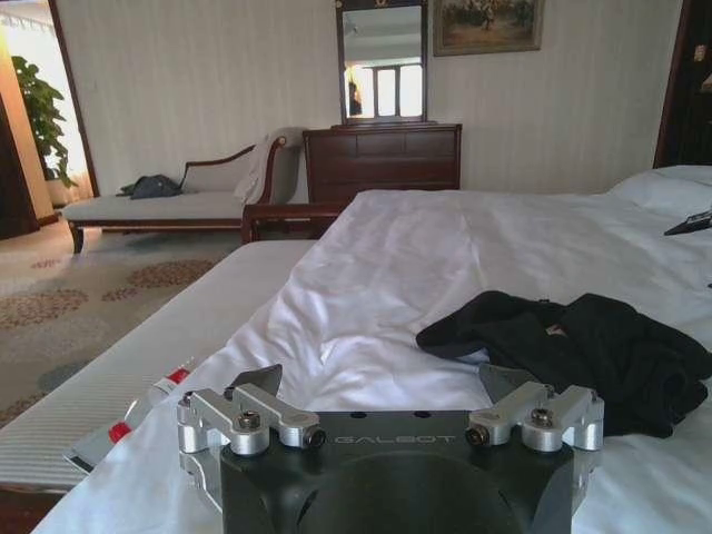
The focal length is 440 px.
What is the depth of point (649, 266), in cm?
87.4
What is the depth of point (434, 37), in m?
3.317
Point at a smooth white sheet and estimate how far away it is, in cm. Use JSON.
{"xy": [404, 258], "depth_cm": 98.7}
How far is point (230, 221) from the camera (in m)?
3.215
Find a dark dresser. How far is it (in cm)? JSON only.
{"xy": [352, 160], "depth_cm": 325.2}
